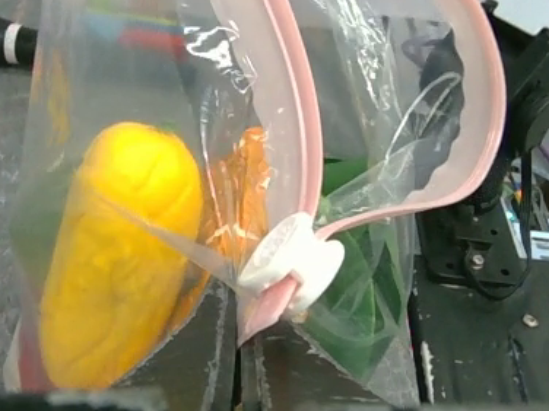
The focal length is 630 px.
- Checking: how far is the spot at (6, 312) from my camera right now?
A. 39.4 centimetres
B. 21.1 centimetres
C. 11.4 centimetres
D. 6.1 centimetres
- A.
- Depth of the pink zipper strip located at (270, 56) from the viewer?
A. 12.3 centimetres
B. 24.5 centimetres
C. 6.2 centimetres
- A.
- If I'm looking through this camera, how far away is the spot at (281, 315)?
A. 15.4 centimetres
B. 10.7 centimetres
- B.
- quick check: the spot at (444, 324) or the spot at (164, 184) closer to cam?
A. the spot at (444, 324)
B. the spot at (164, 184)
- B.
- Which object has the greater depth, the spot at (10, 72) or the spot at (519, 305)?
A. the spot at (519, 305)
B. the spot at (10, 72)
- B.
- the depth at the spot at (409, 333)?
A. 42.2 centimetres
B. 92.1 centimetres
- A.
- how far between the spot at (10, 72) and the spot at (519, 305)
A. 48.3 centimetres
B. 85.7 centimetres
- A.
